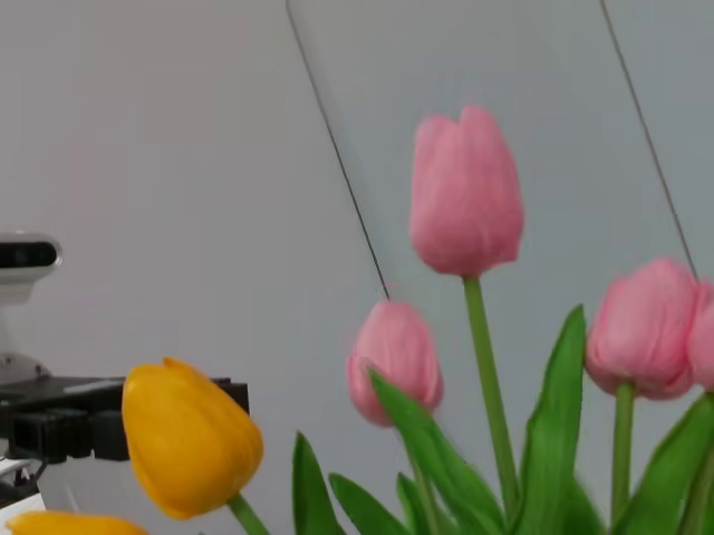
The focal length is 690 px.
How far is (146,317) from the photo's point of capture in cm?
68.1

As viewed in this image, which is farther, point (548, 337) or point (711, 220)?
point (548, 337)

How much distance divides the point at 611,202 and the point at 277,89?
0.366 meters

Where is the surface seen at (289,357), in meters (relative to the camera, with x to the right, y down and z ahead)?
(-0.052, 0.103, 0.736)

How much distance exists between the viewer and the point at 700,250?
1.648ft

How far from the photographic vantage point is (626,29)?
51.1 centimetres

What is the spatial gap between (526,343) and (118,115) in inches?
17.52

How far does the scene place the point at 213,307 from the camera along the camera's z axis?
70.7 cm

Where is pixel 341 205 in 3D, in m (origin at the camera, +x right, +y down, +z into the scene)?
(0.003, -0.061, 0.764)

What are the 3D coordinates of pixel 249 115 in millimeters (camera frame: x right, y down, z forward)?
(-94, -153, 728)

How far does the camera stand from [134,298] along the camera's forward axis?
677mm

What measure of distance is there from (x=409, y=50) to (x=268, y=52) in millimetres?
160

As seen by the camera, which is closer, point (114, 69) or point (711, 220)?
point (711, 220)

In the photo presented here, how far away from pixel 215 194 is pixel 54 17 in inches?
8.75

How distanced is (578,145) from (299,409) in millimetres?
387

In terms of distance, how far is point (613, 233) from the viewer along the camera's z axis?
554 mm

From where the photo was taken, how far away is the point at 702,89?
1.562 feet

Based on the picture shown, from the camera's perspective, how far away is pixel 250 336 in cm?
72.1

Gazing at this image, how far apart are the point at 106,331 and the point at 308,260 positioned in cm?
21.7

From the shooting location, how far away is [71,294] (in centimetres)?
65.6
